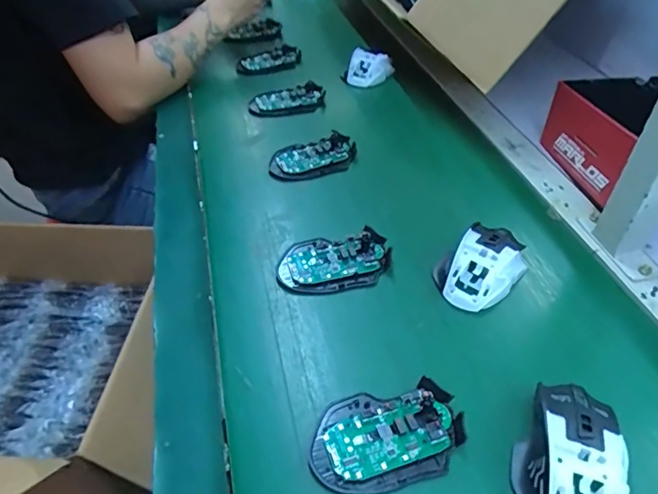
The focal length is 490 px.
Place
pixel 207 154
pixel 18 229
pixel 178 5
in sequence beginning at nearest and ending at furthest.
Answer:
pixel 207 154
pixel 18 229
pixel 178 5

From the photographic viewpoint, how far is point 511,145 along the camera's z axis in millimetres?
664

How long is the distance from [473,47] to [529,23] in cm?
8.0

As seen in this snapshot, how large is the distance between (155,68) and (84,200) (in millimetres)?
355

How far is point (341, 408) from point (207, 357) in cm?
12.8

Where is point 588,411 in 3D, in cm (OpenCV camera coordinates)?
(18.9, 12.0, 35.4)

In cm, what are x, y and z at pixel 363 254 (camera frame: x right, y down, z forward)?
(3.5, 0.7, 49.6)

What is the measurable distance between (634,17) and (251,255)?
0.70 meters

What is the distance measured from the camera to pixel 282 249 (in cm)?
51.7

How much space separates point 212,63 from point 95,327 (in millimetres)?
469

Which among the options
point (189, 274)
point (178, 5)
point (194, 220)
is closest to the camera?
point (189, 274)

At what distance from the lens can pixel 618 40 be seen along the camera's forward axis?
0.78 meters

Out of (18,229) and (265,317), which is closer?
(265,317)

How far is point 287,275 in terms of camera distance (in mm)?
481

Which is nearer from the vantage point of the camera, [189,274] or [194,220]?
[189,274]

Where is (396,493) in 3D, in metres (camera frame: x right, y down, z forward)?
(0.047, 0.172, 0.339)

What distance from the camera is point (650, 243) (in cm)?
52.3

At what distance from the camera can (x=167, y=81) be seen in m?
0.75

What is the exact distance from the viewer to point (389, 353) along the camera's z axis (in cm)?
42.0

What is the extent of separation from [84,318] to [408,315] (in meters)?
0.59

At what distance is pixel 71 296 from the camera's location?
0.83 metres

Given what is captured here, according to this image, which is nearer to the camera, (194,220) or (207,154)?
(194,220)

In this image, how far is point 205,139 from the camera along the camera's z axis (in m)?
0.68
